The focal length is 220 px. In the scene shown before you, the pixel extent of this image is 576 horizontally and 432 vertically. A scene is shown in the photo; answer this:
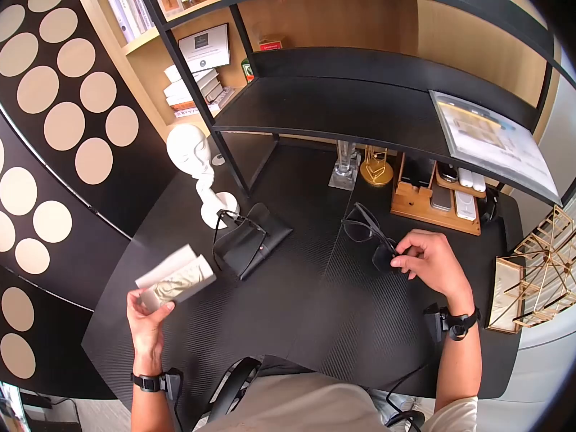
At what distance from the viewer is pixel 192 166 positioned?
42.6 centimetres

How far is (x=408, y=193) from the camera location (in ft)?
1.64

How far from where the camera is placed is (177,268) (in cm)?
41.5

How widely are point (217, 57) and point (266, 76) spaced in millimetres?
503

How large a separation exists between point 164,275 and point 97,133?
1.692ft

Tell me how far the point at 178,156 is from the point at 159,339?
370 millimetres

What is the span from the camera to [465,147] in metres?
0.25

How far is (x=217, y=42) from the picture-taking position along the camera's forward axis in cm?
71.5

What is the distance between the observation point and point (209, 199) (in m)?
0.51

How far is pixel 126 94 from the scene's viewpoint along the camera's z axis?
53.4cm

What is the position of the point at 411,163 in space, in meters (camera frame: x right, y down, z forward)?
(0.417, -0.171, 0.638)

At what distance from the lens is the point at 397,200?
1.672ft

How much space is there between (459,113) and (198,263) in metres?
0.63

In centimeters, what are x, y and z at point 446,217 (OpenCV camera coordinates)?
(40.6, 0.3, 45.5)

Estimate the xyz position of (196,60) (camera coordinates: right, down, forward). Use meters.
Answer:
(-0.417, -0.741, 0.786)

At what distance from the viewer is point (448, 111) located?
310mm
